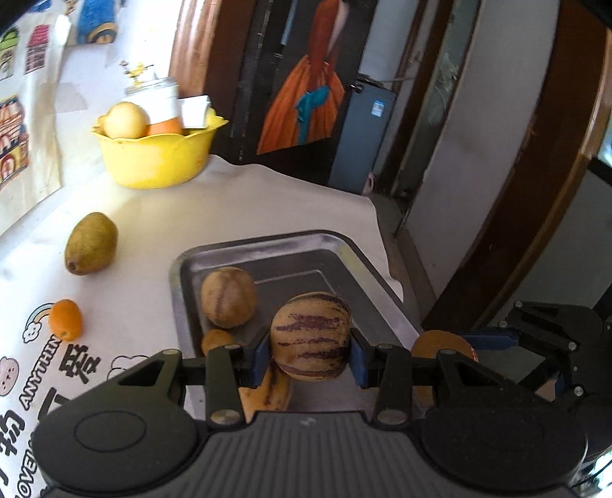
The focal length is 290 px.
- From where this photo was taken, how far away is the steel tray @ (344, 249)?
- About 32.3 centimeters
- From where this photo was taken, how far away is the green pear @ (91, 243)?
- About 20.5 centimeters
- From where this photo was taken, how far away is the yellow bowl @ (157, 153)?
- About 30.6 centimeters
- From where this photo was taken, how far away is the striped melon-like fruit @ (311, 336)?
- About 12.9 centimeters
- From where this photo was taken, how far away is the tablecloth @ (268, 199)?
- About 41.7 centimeters
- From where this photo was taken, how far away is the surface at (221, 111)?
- About 55.6 centimeters
